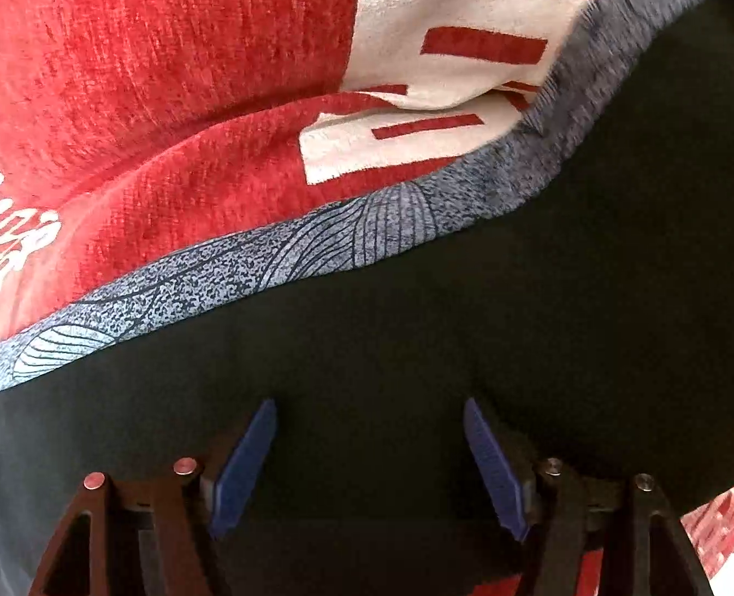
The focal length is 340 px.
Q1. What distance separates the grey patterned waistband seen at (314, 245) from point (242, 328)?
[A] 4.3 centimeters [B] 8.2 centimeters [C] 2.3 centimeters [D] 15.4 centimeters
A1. A

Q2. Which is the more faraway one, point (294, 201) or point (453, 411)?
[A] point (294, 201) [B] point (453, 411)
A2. A

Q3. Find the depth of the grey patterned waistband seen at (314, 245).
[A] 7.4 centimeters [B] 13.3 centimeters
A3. B

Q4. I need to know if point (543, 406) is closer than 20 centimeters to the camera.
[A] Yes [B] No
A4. A

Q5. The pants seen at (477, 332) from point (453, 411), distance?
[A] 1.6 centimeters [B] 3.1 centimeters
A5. B

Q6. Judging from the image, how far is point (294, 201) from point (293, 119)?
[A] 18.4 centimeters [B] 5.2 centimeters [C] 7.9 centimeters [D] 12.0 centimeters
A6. B

